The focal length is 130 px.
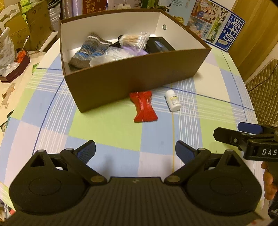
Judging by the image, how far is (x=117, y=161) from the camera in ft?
0.741

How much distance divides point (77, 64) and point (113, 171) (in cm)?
26.2

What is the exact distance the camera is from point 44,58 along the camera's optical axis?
326 mm

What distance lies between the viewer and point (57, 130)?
0.235m

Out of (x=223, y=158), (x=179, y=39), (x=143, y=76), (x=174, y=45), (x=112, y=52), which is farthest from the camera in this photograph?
(x=174, y=45)

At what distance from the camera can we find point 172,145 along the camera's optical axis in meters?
0.258

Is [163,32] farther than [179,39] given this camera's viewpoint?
Yes

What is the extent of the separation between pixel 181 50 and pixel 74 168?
25.7cm

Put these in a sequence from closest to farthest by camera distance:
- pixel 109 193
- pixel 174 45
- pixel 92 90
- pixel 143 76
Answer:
pixel 109 193 → pixel 92 90 → pixel 143 76 → pixel 174 45

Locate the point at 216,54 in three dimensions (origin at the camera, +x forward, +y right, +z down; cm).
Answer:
(47.9, 37.6, -26.1)

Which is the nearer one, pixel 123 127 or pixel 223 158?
pixel 223 158

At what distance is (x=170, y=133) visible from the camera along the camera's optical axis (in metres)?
0.271

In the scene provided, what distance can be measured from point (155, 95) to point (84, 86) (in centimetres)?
17.7

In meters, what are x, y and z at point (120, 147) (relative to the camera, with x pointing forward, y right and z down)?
(0.240, -0.029, 0.073)

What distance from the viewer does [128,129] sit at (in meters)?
0.262

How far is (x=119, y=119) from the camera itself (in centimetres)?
27.0

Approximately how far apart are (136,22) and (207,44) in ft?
0.811

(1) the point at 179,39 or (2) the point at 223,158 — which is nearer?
(2) the point at 223,158

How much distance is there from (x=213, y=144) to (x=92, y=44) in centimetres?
42.3

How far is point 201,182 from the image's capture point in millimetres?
52

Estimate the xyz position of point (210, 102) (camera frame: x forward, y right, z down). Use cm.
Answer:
(33.3, 22.0, -2.2)

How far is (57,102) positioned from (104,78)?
5.90 inches

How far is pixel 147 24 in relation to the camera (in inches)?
15.71
